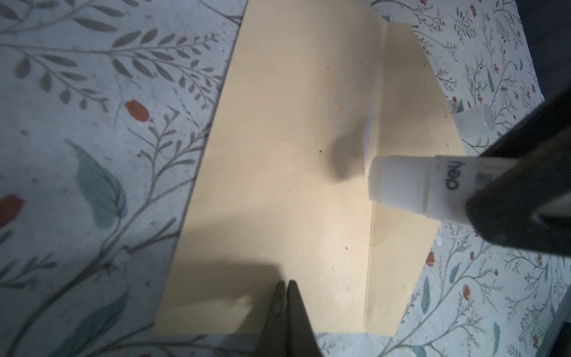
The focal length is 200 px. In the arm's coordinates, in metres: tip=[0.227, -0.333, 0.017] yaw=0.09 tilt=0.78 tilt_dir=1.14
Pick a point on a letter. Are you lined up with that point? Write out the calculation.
Letter: at (370, 117)
Where the gripper would land if lowered straight down: (279, 291)
Offset right in the image ≈ 0.068 m
Offset up in the image ≈ 0.098 m
Image right, in the arm's axes = (cos(yaw), sin(yaw)) = (cos(0.09), sin(0.09)) = (0.996, 0.090)
Image up, in the arm's axes = (-sin(yaw), cos(yaw)) = (-0.090, 0.996)
Move = offset right × image right + offset up × image up = 0.068 × (0.996, 0.090) + 0.098 × (-0.090, 0.996) = (0.059, 0.104) m
Target = tip + move = (0.227, -0.333) + (0.059, 0.104) = (0.286, -0.229) m
Length of the move = √(0.059² + 0.104²) = 0.120 m
Lined up (within 0.02 m)? 0.120 ≥ 0.02, so no
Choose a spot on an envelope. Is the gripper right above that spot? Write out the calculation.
Envelope: at (278, 154)
Where the gripper would land if lowered straight down: (279, 291)
Offset right in the image ≈ -0.002 m
Offset up in the image ≈ 0.063 m
Image right, in the arm's axes = (cos(yaw), sin(yaw)) = (cos(0.09), sin(0.09)) = (0.996, 0.090)
Image up, in the arm's axes = (-sin(yaw), cos(yaw)) = (-0.090, 0.996)
Move = offset right × image right + offset up × image up = -0.002 × (0.996, 0.090) + 0.063 × (-0.090, 0.996) = (-0.008, 0.063) m
Target = tip + move = (0.227, -0.333) + (-0.008, 0.063) = (0.219, -0.270) m
Length of the move = √((-0.008)² + 0.063²) = 0.064 m
Lined up (within 0.02 m)? 0.064 ≥ 0.02, so no
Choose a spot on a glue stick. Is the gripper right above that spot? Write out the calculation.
Glue stick: at (401, 185)
Where the gripper would land if lowered straight down: (279, 291)
Offset right in the image ≈ 0.036 m
Offset up in the image ≈ 0.045 m
Image right, in the arm's axes = (cos(yaw), sin(yaw)) = (cos(0.09), sin(0.09)) = (0.996, 0.090)
Image up, in the arm's axes = (-sin(yaw), cos(yaw)) = (-0.090, 0.996)
Move = offset right × image right + offset up × image up = 0.036 × (0.996, 0.090) + 0.045 × (-0.090, 0.996) = (0.032, 0.048) m
Target = tip + move = (0.227, -0.333) + (0.032, 0.048) = (0.259, -0.285) m
Length of the move = √(0.032² + 0.048²) = 0.058 m
Lined up (within 0.02 m)? 0.058 ≥ 0.02, so no
